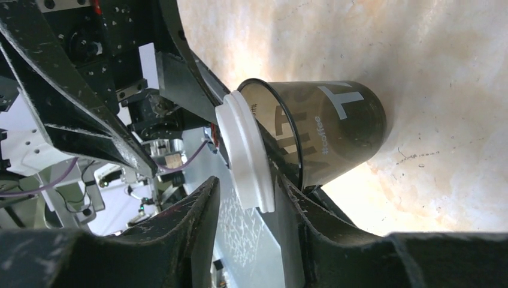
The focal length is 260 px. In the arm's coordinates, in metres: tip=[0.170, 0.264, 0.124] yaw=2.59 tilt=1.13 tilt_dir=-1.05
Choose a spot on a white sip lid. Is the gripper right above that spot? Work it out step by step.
White sip lid: at (249, 168)
Spot straight below the gripper: (376, 145)
Error right in the image ≈ 0.007 m (measured parallel to the ground, though from here the point appears left of the landing spot)
Error up in the image ≈ 0.013 m (measured parallel to the ground, though from here the point appears below the landing spot)
Image right, in the arm's axes = (cos(yaw), sin(yaw)) = (cos(2.59), sin(2.59)) = (-0.852, 0.524)
Image up, in the arm's axes = (-sin(yaw), cos(yaw)) = (-0.524, -0.852)
Move = error right × image right + error up × image up = 0.007 × (-0.852, 0.524) + 0.013 × (-0.524, -0.852) = (-0.013, -0.007) m
Goal = tip + move = (0.170, 0.264) + (-0.013, -0.007) = (0.157, 0.257) m
Distance to move = √((-0.013)² + (-0.007)²) = 0.015 m
Lined up (within 0.02 m)? 0.015 < 0.02, so yes
